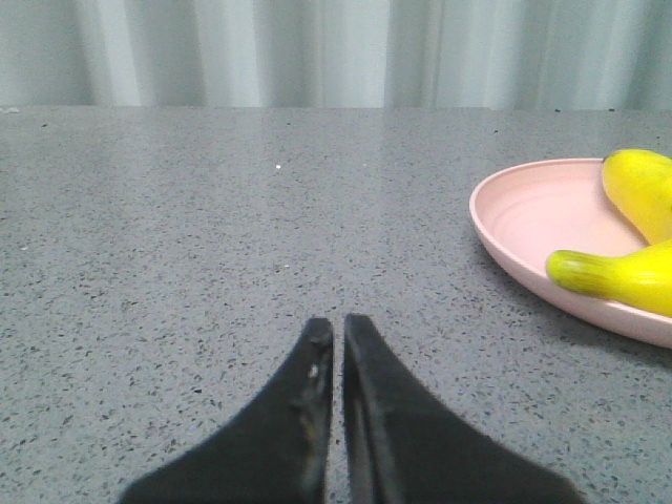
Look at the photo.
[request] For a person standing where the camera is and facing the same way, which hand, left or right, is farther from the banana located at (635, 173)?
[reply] left
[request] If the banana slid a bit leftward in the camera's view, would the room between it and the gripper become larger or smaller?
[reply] smaller
